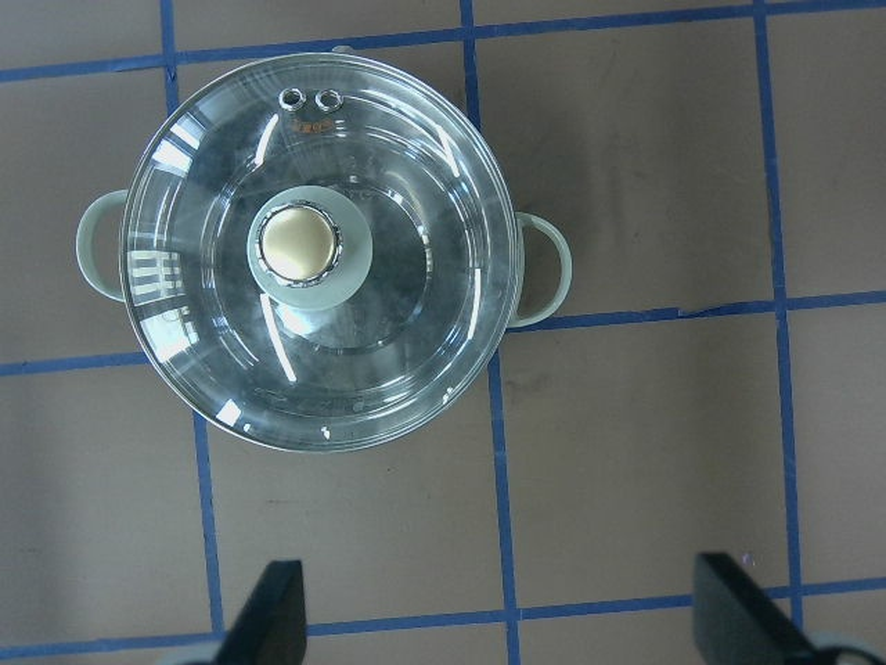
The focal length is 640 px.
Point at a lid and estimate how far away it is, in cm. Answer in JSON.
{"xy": [321, 263], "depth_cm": 32.5}
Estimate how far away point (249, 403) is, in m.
0.415
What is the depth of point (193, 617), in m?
0.531
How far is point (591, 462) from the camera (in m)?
0.525
